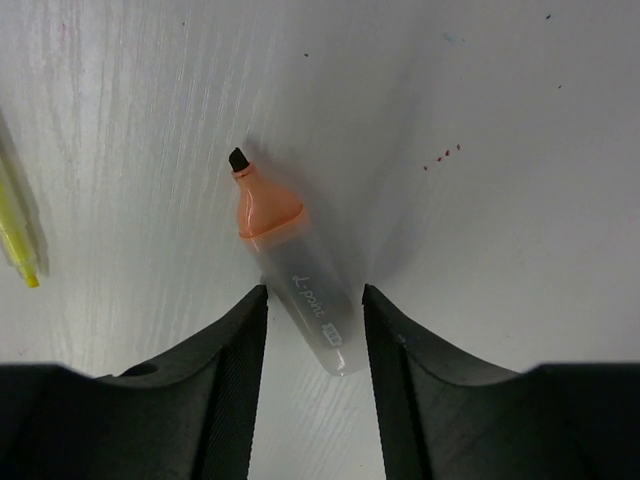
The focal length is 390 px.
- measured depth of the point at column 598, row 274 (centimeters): 17.0
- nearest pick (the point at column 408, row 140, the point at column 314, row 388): point at column 408, row 140
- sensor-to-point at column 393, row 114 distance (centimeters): 12.2
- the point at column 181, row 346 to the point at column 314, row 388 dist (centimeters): 11.1
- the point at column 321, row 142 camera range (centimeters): 12.4
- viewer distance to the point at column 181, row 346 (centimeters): 9.1
